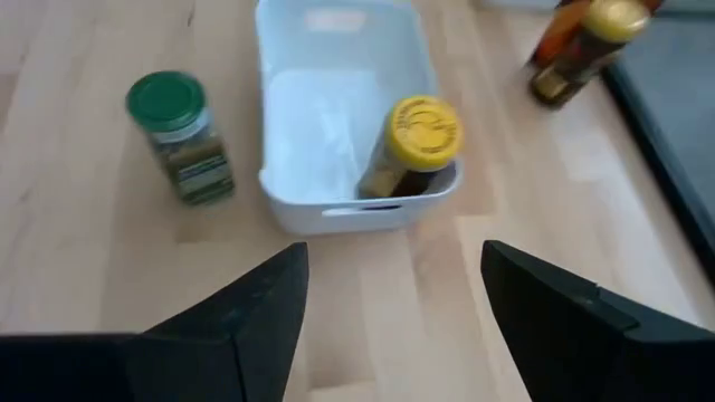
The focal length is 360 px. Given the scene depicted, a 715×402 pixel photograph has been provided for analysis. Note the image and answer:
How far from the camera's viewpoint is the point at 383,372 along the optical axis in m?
0.267

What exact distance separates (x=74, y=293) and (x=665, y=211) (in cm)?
54.2

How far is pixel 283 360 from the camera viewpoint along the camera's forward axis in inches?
3.36

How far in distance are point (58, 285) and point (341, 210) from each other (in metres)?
0.211

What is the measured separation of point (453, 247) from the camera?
0.321 metres

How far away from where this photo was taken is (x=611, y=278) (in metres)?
0.333

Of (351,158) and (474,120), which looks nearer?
(351,158)

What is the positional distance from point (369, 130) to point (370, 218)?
0.126 m

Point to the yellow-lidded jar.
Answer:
(416, 143)

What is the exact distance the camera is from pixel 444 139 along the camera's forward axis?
0.742 ft

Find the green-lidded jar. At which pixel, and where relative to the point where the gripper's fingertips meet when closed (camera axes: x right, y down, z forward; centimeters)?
[180, 134], offset (-11.6, -5.7, 10.7)

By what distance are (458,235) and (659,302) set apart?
19.7 cm

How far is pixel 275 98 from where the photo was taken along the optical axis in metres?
0.356

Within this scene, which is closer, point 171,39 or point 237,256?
point 237,256

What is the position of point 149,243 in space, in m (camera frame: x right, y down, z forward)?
(-0.161, 0.035, 0.279)

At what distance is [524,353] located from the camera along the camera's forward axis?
0.268 feet

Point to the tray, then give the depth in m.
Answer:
(336, 124), 0.354 m

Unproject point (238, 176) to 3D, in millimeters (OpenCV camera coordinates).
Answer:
(-103, -19, 316)

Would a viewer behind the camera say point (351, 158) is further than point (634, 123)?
No

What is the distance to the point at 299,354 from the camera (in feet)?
0.863
